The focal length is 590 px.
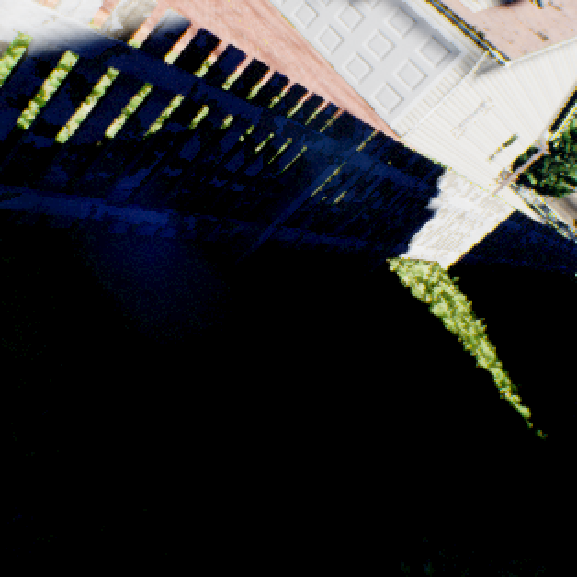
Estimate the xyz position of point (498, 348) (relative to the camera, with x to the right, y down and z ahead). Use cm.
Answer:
(265, 70, 785)

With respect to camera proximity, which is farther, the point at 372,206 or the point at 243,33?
the point at 243,33

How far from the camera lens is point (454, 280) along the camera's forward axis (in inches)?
344

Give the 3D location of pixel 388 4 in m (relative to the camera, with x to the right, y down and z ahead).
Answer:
(3.12, -8.74, 17.20)

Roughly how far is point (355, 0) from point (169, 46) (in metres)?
17.7

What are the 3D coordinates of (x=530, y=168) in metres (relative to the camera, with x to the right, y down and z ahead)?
(20.25, -10.27, 49.76)

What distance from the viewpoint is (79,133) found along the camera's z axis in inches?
94.0

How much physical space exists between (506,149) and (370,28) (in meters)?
8.83

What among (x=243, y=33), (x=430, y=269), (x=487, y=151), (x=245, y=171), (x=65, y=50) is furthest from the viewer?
(x=487, y=151)

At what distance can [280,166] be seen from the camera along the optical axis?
3.65 m

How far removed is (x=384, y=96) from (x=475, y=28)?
10.2ft

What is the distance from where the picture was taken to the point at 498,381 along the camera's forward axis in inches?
270

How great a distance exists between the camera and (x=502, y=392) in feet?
22.9

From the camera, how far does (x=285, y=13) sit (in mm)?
18972

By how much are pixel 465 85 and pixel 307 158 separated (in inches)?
563

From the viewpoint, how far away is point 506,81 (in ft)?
58.3

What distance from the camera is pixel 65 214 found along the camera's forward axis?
8.93 feet

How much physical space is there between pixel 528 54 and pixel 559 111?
8800mm

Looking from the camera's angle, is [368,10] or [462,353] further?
[368,10]

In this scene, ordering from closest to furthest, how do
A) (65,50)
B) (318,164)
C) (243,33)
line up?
(65,50), (318,164), (243,33)

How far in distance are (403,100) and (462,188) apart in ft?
39.5

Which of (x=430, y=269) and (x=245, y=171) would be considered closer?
(x=245, y=171)

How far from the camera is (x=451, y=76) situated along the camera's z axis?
16.3 m
